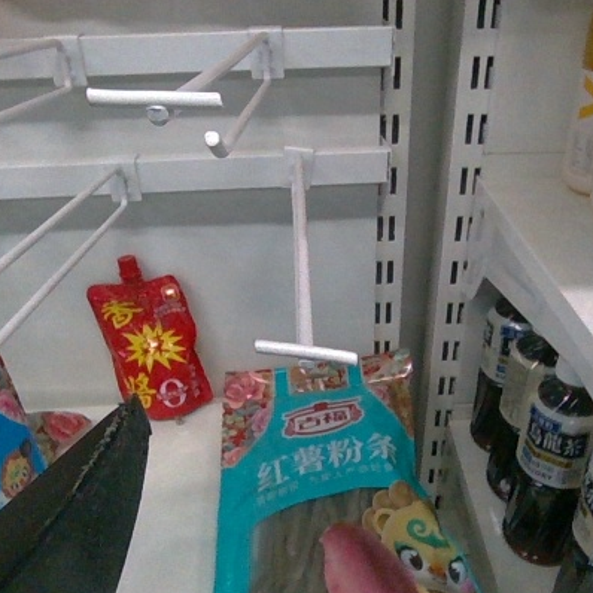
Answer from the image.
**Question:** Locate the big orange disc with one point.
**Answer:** There isn't a big orange disc in this view.

**Question:** Give a pixel on a teal snack packet, and its distance along the optical axis in inches.
**Answer:** <333, 516>, 18.1 inches

**Question:** Grasp planning: width of the red pouch?
**Answer:** My estimate is 3.6 inches.

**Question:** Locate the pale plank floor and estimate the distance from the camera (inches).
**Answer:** I don't see the pale plank floor anywhere in the frame.

